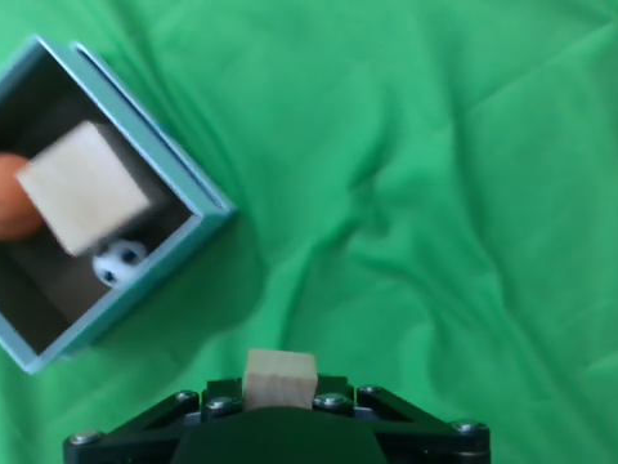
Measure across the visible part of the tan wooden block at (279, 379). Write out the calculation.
Actual size: about 1.8 cm
Edges: (243, 379), (317, 379)
Size in the image = 317 - 243 = 74 px
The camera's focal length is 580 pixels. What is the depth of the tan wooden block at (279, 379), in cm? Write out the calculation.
Distance from the camera = focal length * actual size / size in the image = 580 * 1.8 / 74 = 14.1 cm
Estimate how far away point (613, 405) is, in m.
0.37
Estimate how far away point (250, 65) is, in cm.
39.3
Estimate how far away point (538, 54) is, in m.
0.37
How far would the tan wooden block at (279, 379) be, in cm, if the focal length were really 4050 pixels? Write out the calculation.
Distance from the camera = focal length * actual size / size in the image = 4050 * 1.8 / 74 = 98.5 cm
